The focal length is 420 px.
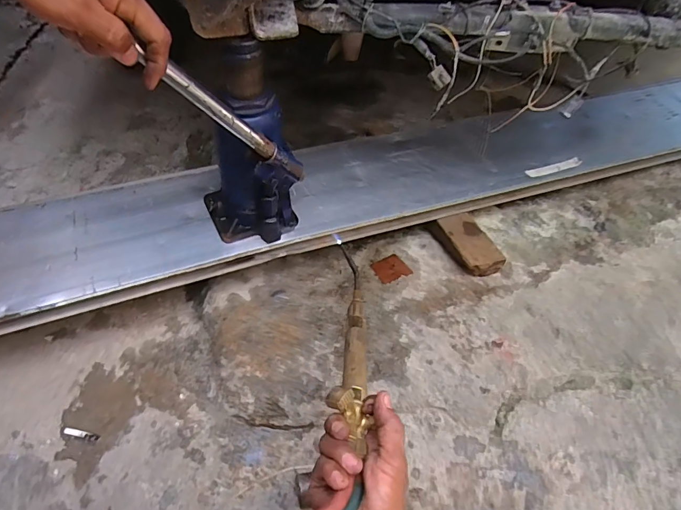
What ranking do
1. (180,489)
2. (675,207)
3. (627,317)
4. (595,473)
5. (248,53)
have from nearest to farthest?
(248,53) → (180,489) → (595,473) → (627,317) → (675,207)

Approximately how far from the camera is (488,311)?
68.7 cm

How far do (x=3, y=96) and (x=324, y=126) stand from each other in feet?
3.04

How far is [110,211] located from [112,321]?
187mm

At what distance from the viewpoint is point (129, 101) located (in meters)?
1.07

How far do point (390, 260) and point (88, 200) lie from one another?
1.683 feet

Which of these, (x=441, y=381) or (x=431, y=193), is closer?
(x=441, y=381)

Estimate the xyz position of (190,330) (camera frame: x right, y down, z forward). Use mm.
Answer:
(-246, 123, 667)

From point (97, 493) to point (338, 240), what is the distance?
481 millimetres

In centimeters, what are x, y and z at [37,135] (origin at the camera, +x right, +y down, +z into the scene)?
(-76.7, -30.1, 100.1)

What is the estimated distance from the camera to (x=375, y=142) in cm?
82.2

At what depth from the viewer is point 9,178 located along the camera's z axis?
89.0cm

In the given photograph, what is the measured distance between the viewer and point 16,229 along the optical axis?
600mm

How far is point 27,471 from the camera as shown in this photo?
0.52 metres

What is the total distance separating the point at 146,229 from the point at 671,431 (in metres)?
0.79

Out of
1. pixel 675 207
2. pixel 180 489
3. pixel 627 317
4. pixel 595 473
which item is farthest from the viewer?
pixel 675 207

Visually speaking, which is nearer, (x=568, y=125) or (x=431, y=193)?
(x=431, y=193)

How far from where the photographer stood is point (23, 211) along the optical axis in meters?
0.62

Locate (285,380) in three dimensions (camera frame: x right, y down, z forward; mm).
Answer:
(-79, 177, 590)

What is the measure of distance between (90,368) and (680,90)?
1362 millimetres

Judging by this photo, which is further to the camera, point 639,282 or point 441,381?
point 639,282

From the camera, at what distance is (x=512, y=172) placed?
31.55 inches

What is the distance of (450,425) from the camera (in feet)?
1.96
